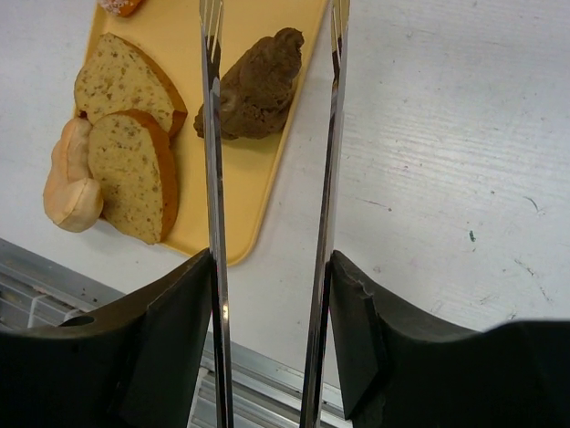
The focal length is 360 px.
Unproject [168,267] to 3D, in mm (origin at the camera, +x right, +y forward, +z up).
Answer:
(-112, 342, -52)

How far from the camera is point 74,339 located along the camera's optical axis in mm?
53

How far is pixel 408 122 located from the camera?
0.272 metres

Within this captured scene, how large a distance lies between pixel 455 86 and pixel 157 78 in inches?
9.49

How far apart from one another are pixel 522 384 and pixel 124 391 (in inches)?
2.55

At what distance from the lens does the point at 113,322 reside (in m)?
0.075

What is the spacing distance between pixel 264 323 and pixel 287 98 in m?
0.190

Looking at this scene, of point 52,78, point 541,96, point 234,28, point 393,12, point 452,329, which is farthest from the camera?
point 52,78

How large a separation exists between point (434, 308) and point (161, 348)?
23.8 cm

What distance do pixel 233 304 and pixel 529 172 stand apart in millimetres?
256

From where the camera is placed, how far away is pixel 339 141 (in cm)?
28.7

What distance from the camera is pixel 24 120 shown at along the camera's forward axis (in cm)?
39.2

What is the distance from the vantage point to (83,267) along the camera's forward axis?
37.5 centimetres

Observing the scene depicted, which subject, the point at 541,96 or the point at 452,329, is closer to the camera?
the point at 452,329

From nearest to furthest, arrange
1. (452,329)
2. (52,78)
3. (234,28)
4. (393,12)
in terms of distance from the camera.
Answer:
1. (452,329)
2. (393,12)
3. (234,28)
4. (52,78)

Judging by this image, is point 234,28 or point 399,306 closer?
point 399,306

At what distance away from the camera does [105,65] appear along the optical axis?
1.060 ft

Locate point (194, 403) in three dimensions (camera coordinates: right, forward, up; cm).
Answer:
(-8.8, 34.2, -18.4)

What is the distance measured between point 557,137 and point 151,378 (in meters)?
0.286

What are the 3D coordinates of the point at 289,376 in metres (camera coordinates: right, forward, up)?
(0.004, 0.313, -0.144)

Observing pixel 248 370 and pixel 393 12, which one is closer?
pixel 393 12

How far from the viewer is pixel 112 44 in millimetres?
319

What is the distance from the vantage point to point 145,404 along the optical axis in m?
0.076
